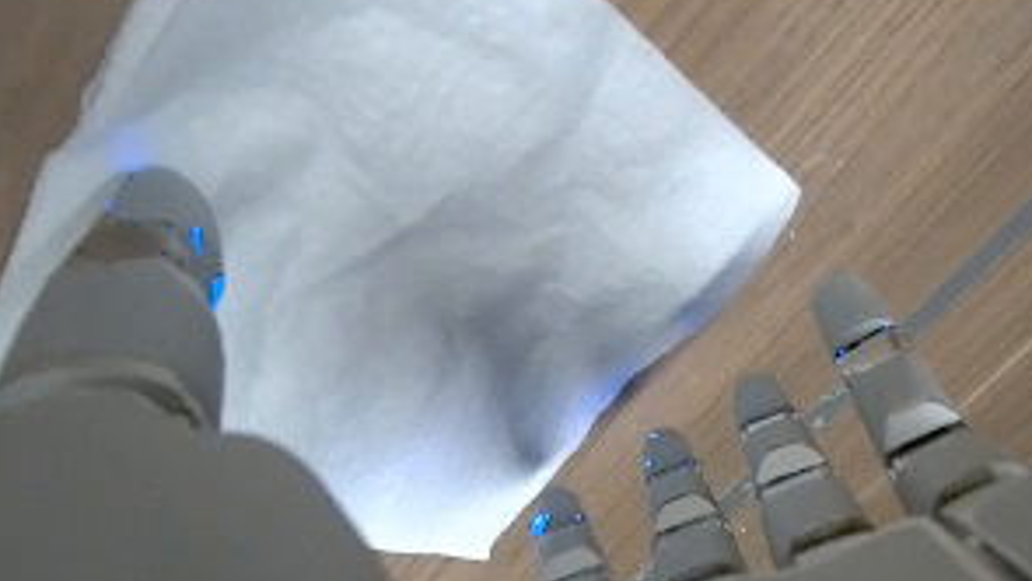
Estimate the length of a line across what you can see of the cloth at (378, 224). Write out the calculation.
Real size ≈ 14.1 cm
Edges: (92, 83), (653, 361)
Apparent size = √((653 - 92)² + (361 - 83)²) = 626 px
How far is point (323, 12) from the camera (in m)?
0.124
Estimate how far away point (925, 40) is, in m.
0.195
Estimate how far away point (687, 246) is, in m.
0.195
